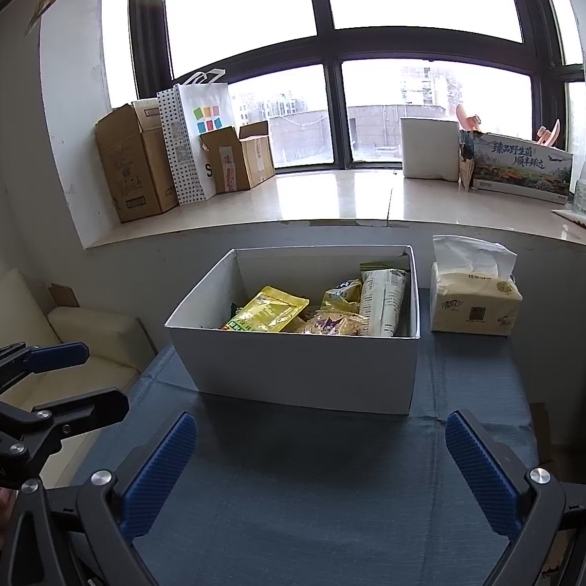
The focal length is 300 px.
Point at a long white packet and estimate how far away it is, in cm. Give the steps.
Pixel: (381, 292)
Edges: (361, 300), (401, 304)
Apparent size = sqrt((401 - 361)^2 + (304 - 300)^2) = 40 px
Real size: about 5.3 cm
Distance = focal length * real size / apparent size = 300 * 5.3 / 40 = 39.8 cm
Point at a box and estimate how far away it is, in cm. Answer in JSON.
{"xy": [289, 369], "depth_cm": 31.8}
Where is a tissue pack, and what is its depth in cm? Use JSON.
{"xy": [473, 294], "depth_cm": 37.7}
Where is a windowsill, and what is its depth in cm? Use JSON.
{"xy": [324, 197], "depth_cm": 63.3}
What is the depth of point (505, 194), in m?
0.606
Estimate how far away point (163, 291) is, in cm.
73.3
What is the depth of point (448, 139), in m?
0.629
